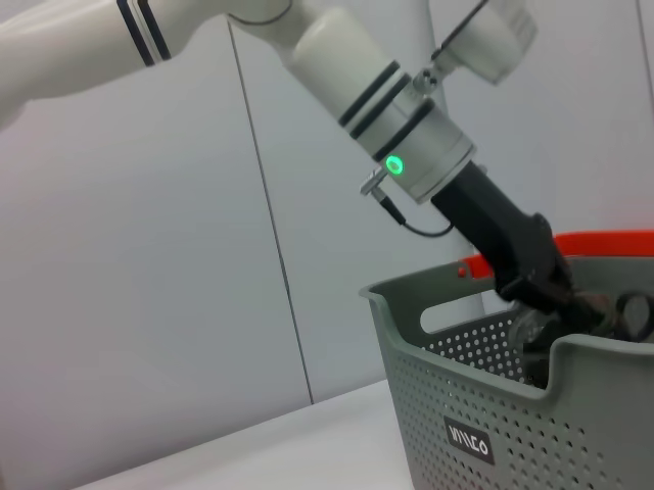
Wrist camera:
Is pixel (363, 20) nearer to the point the photo was taken from than pixel (546, 466)?

no

Is pixel (241, 434) nearer to the point the photo was taken from than pixel (408, 406)?

no

Any idea how far pixel (363, 20) is from pixel (57, 471)? I need it in inches. Number only.

29.1

What's the depth of pixel (57, 471) in this frame? I need it in inches. Number only.

31.4

Now find how far pixel (408, 406) is from pixel (386, 15). I need it in inches. Number only.

24.2

Estimate the camera's range to pixel (386, 15). I need it in inches. Number only.

35.8

how far apart pixel (241, 434) and pixel (546, 466)
I need it in inches. Number only.

21.8

